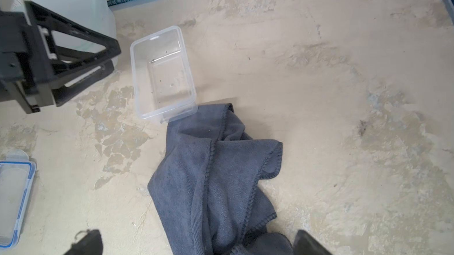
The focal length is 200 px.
> If you stuck a marker halfway between the blue-rimmed lid near <5, 203> and the green-rimmed lid near <83, 7>, which side of the marker would the blue-rimmed lid near <5, 203> be on, right or left?
Left
> If the image is turned a quarter turn counterclockwise, does the green-rimmed lid near <83, 7> end up lower or higher than the blue-rimmed lid near <5, 203>?
Higher
